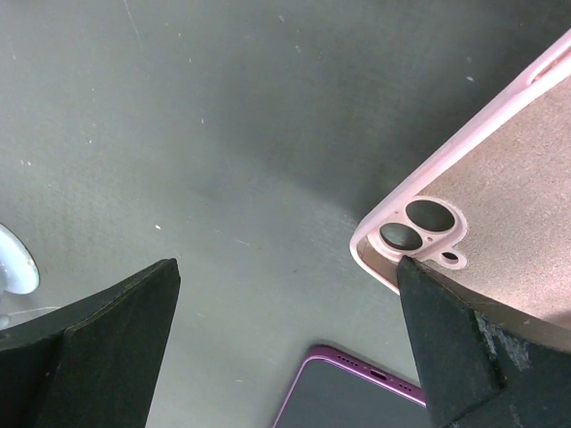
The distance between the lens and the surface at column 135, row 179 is eighteen centimetres.
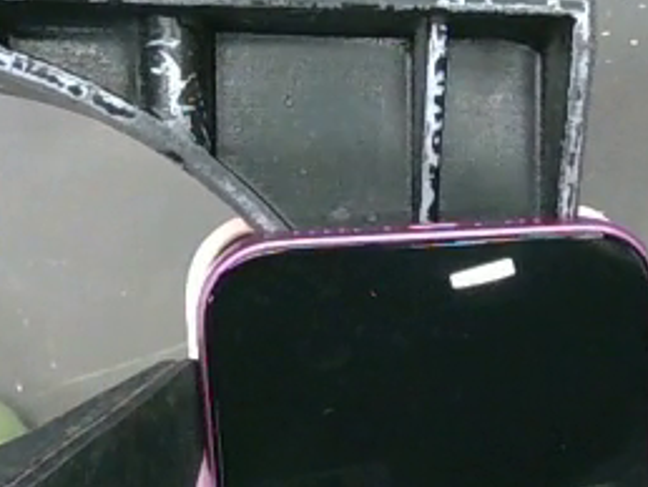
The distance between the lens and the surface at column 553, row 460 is fifteen centimetres.
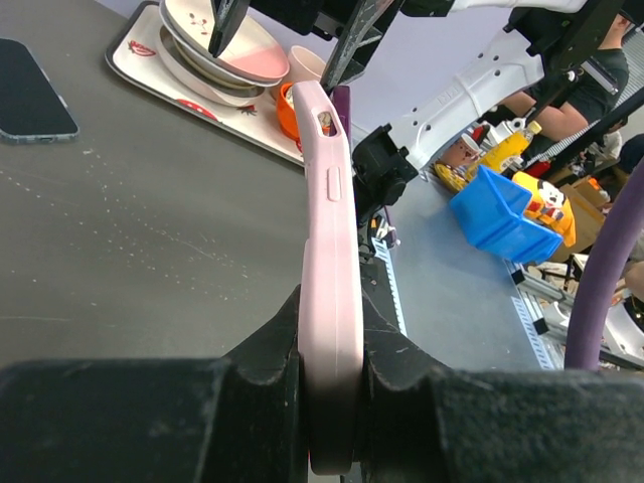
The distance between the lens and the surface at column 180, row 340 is thirty-six centimetres.
